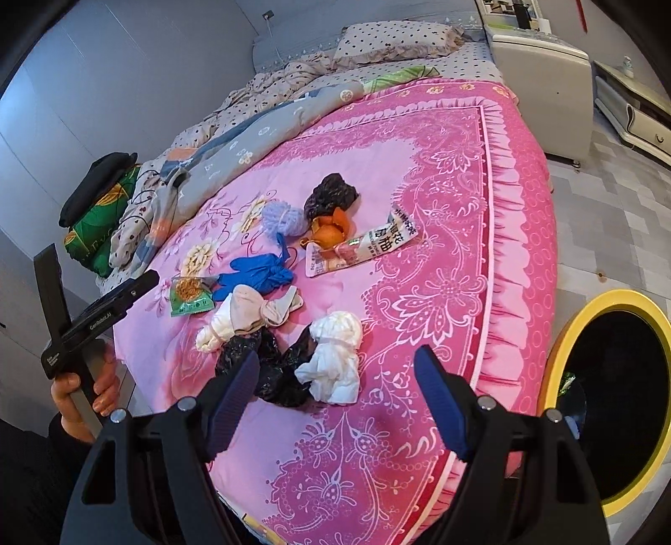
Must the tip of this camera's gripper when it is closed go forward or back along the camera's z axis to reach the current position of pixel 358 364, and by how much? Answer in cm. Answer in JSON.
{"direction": "forward", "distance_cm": 8.9}

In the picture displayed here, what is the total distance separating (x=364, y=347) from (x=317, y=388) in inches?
2.28

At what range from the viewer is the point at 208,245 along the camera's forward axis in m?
0.49

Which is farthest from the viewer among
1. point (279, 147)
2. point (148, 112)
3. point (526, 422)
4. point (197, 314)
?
point (148, 112)

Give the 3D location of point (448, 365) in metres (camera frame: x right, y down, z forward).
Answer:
(0.090, 0.063, 0.184)

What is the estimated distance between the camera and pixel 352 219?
342mm

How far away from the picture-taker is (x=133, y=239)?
78.9 cm

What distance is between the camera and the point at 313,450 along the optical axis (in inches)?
7.20

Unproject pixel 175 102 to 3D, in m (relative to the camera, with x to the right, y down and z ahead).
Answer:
(-1.223, -1.409, 1.312)

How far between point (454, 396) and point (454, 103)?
0.57 metres

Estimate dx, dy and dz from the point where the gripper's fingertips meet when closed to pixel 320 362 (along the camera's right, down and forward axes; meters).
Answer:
(-0.013, 0.025, 0.071)

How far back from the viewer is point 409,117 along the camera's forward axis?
439mm

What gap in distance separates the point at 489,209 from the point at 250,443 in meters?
0.36

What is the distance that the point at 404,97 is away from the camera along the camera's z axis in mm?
503

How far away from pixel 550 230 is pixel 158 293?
691 millimetres

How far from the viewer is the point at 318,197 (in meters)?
0.33

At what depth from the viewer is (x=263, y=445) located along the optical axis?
7.98 inches

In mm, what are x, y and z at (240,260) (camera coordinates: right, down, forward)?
(-156, -42, 405)

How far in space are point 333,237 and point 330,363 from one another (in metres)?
0.17

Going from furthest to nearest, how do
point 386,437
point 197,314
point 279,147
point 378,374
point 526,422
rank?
1. point 279,147
2. point 197,314
3. point 378,374
4. point 386,437
5. point 526,422

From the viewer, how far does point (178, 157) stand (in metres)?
0.97

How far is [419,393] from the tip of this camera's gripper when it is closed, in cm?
9.5

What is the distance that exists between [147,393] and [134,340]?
6.07 inches

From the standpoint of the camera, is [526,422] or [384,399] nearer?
[526,422]

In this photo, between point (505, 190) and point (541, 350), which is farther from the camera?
point (505, 190)

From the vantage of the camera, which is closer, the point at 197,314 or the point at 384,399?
the point at 384,399

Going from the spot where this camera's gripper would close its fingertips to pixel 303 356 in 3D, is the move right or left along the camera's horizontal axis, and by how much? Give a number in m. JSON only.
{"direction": "left", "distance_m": 0.030}
